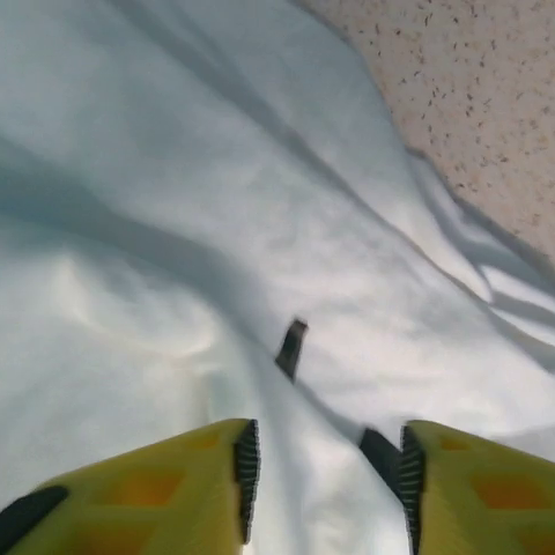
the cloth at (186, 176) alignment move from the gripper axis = 4.8 centimeters to the left and 3.4 centimeters up
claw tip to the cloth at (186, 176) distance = 10.1 centimeters
